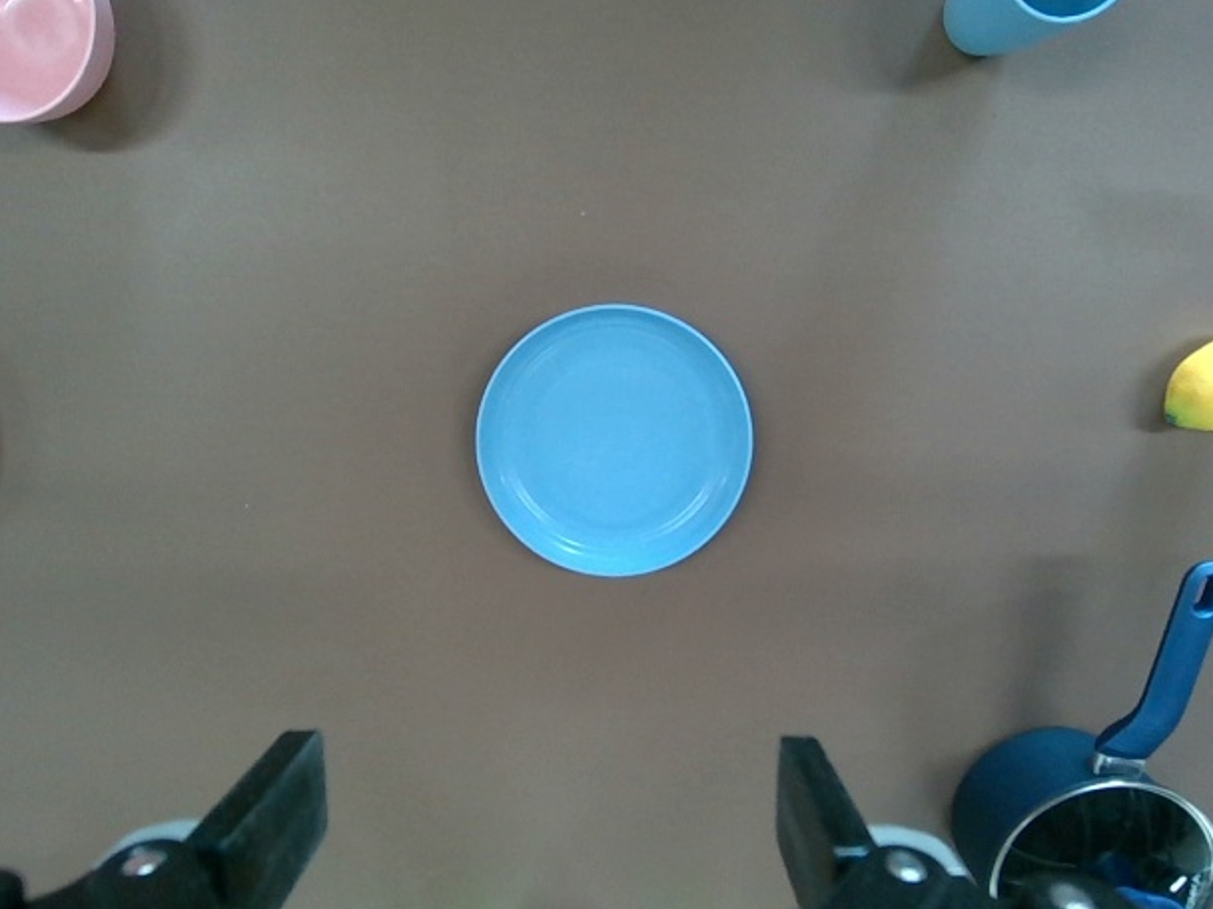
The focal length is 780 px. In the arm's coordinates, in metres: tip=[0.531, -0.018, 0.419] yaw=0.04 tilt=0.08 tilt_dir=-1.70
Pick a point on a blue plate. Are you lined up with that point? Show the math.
Blue plate: at (615, 415)
Spot straight below the gripper: (597, 442)
Offset right in the picture ≈ 0.014 m
Offset up in the picture ≈ 0.019 m
Picture right, in the arm's axes = (cos(yaw), sin(yaw)) = (cos(0.04), sin(0.04)) = (0.999, 0.040)
Picture up, in the arm's axes = (-sin(yaw), cos(yaw)) = (-0.040, 0.999)
Move = offset right × picture right + offset up × picture up = 0.014 × (0.999, 0.040) + 0.019 × (-0.040, 0.999) = (0.013, 0.020) m
New position = tip + move = (0.531, -0.018) + (0.013, 0.020) = (0.544, 0.002) m
Distance to move = √(0.013² + 0.020²) = 0.024 m
Lined up (within 0.02 m)? 0.024 ≥ 0.02, so no
